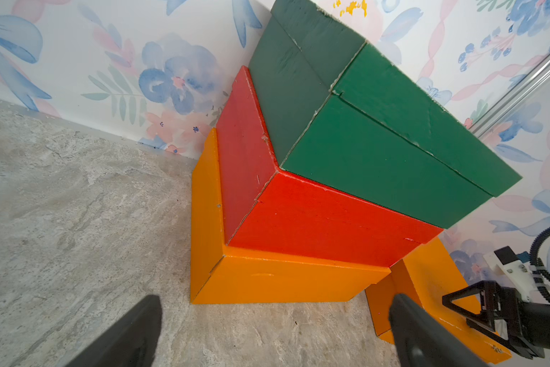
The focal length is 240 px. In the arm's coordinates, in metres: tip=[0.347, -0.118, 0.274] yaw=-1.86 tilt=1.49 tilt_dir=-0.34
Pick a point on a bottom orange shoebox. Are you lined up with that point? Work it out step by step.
Bottom orange shoebox: at (233, 275)
Spot straight below the gripper: below the image
Error right in the image: about 0.043 m
Error up in the image: about 0.136 m
Image right, in the arm's axes = (cos(yaw), sin(yaw)) = (cos(-1.86), sin(-1.86)) = (-0.285, -0.958)
Image up, in the arm's axes = (-sin(yaw), cos(yaw)) = (0.958, -0.285)
Move = error right * image right + error up * image up = 0.043 * (-0.285, -0.958) + 0.136 * (0.958, -0.285) = (0.118, -0.080) m
Target = tip + move = (0.347, -0.118) + (0.118, -0.080) = (0.465, -0.198) m
Distance to move = sqrt(0.118^2 + (-0.080)^2) = 0.143 m
Lined up (within 0.02 m)? 0.143 >= 0.02, so no
